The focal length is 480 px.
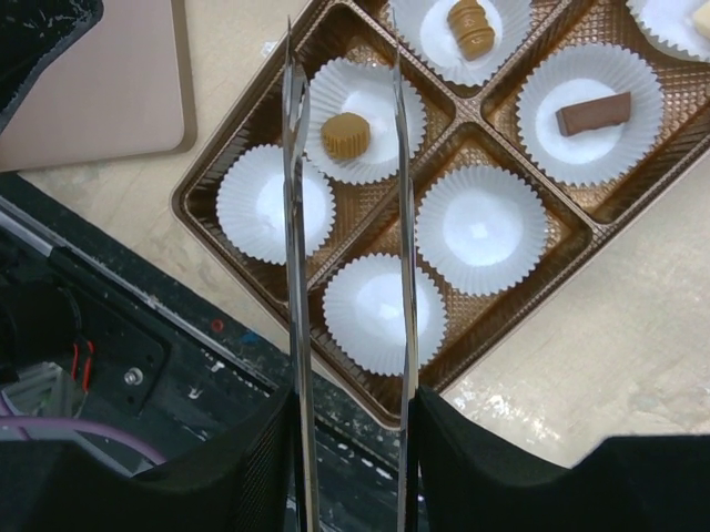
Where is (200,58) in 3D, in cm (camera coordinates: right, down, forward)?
(-10.9, -14.7, 34.2)

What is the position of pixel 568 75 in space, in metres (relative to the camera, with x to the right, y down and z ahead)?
(0.118, -0.105, 0.262)

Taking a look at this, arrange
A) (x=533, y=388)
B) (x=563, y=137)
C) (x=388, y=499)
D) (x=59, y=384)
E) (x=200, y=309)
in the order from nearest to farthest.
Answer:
(x=563, y=137) < (x=533, y=388) < (x=388, y=499) < (x=200, y=309) < (x=59, y=384)

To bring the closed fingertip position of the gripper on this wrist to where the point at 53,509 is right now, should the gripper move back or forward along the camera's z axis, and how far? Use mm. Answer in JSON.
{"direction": "back", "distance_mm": 114}

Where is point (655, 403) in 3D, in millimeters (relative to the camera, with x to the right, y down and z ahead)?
(185, 85, 290)

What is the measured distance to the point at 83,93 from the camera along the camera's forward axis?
0.37 m

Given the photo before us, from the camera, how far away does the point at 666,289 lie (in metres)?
0.28

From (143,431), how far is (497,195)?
324 mm

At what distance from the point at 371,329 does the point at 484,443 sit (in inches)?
8.67

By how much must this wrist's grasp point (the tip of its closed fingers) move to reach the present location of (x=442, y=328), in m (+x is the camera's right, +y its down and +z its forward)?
(0.052, 0.000, 0.141)

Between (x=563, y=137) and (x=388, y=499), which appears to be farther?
(x=388, y=499)

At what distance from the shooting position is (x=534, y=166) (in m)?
0.25

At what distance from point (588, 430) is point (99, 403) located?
1.209 feet

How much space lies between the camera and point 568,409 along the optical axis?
304mm

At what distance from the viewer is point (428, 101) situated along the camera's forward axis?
27.3 centimetres

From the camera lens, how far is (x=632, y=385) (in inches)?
11.49

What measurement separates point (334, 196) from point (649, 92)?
18.2 centimetres

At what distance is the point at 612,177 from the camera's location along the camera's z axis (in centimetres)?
25.5

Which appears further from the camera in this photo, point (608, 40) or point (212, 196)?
point (212, 196)

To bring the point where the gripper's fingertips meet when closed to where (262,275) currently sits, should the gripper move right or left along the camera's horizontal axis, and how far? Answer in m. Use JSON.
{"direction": "left", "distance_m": 0.058}

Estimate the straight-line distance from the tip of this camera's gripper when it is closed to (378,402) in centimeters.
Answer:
14.9

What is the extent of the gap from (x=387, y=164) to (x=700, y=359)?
220mm

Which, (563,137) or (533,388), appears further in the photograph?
(533,388)

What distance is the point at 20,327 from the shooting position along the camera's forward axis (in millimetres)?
329

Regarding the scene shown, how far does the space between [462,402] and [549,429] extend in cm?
5.8

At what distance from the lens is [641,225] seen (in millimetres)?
280

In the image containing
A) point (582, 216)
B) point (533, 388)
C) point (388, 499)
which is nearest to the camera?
point (582, 216)
